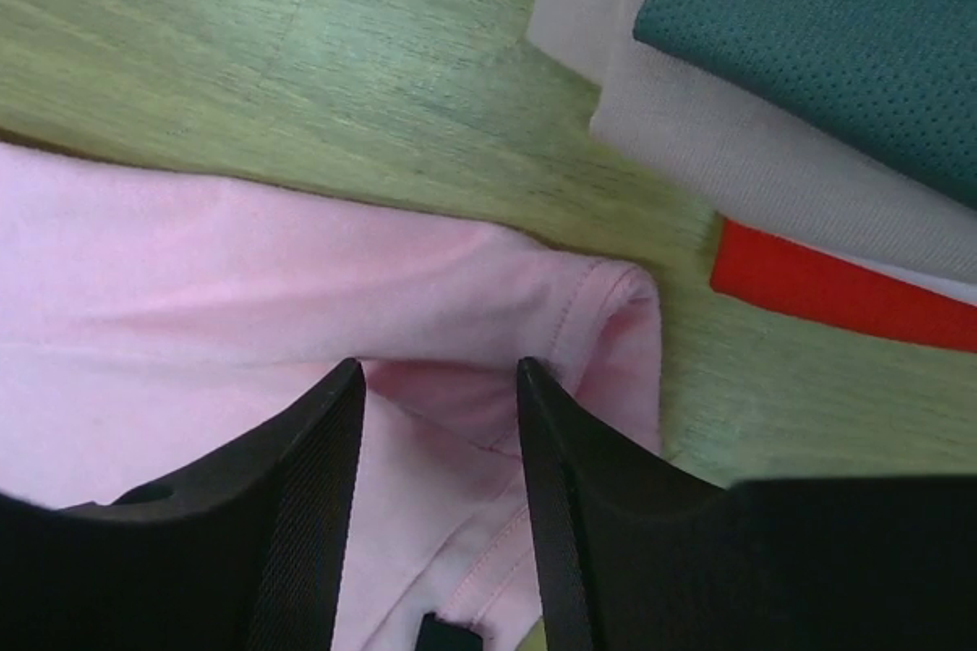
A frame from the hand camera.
Question: In standard image coordinates, is the x value of the shirt at pixel [264, 269] greater than half the image width?
Options: no | yes
Answer: no

Question: If the shirt at pixel [264, 269] were pushed to the left in the image, would it end up nearer the photo's centre?
Options: yes | no
Answer: no

